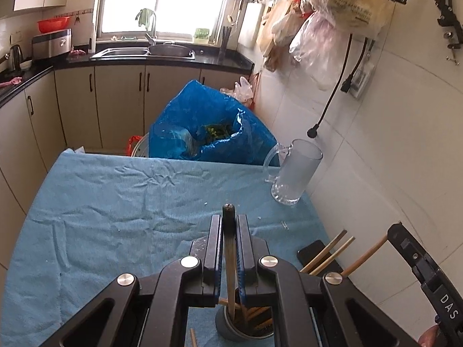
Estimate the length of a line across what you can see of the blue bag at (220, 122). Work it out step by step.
Actual size ≈ 39.4 cm
Opposite edges: (158, 117), (265, 126)
Size in pixels = √((265 − 158)² + (126 − 117)²) = 107 px
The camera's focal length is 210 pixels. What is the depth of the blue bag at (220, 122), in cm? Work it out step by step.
Depth = focal length × actual size ÷ size in pixels = 210 × 39.4 ÷ 107 = 77.3 cm
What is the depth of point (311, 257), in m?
0.39
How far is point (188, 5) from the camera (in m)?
1.39
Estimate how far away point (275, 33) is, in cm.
72.8
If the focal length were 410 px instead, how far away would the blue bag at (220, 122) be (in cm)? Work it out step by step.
Depth = focal length × actual size ÷ size in pixels = 410 × 39.4 ÷ 107 = 151.0 cm
